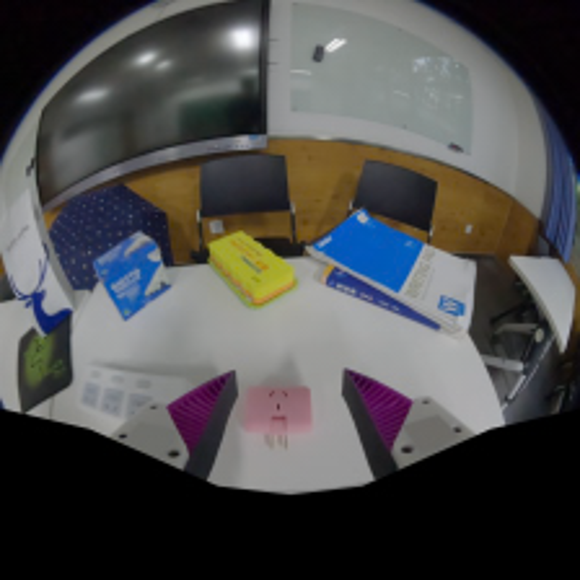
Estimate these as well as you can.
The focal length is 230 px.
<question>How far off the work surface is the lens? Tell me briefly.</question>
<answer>It's 24.4 cm up.</answer>
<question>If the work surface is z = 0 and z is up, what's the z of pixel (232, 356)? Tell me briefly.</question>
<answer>Its height is 0.0 cm.</answer>
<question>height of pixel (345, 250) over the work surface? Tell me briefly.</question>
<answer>It's 3.0 cm up.</answer>
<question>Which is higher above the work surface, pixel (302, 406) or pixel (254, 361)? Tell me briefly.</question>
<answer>It's pixel (302, 406).</answer>
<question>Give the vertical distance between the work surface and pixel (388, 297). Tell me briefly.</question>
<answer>It's 1.5 cm up.</answer>
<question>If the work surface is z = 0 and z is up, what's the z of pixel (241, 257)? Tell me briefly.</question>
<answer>Its height is 4.1 cm.</answer>
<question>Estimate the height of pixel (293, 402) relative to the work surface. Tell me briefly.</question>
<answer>Its height is 2.5 cm.</answer>
